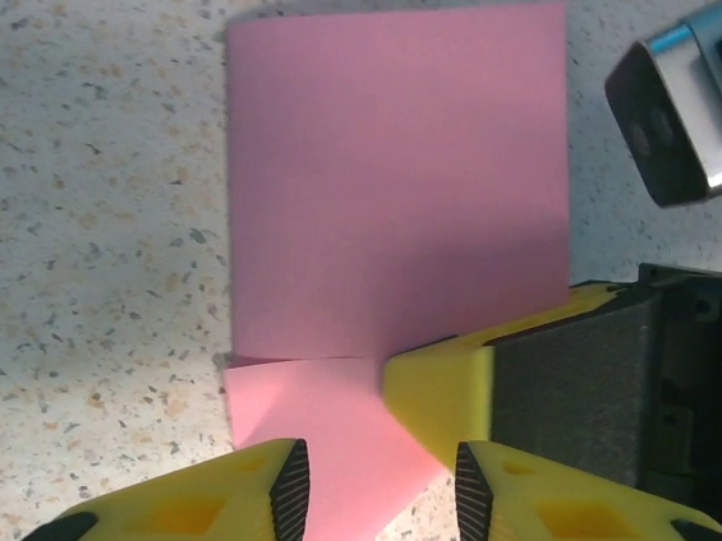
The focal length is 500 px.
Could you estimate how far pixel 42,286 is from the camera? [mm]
130 millimetres

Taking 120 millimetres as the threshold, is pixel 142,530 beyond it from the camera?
nope

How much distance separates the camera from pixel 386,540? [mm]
169 millimetres

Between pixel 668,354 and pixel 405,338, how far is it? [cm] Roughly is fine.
7 centimetres

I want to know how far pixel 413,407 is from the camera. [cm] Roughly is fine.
13 centimetres

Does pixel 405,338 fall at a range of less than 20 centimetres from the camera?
yep

